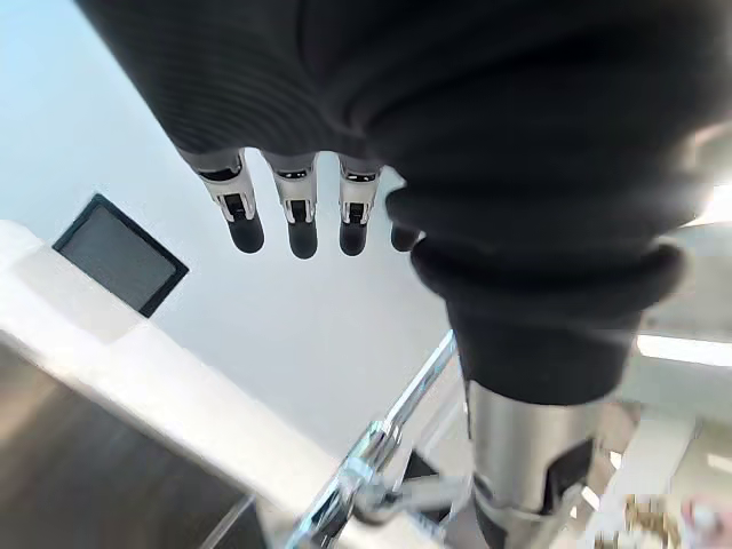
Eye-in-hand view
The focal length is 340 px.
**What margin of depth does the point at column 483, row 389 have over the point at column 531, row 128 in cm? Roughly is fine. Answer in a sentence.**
The point at column 483, row 389 is farther by 2 cm.

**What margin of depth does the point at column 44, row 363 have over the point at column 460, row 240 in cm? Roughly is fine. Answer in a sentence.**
The point at column 44, row 363 is farther by 31 cm.

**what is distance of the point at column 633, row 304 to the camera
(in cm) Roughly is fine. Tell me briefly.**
6 cm.

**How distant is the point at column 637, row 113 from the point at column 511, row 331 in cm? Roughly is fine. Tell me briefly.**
roughly 3 cm

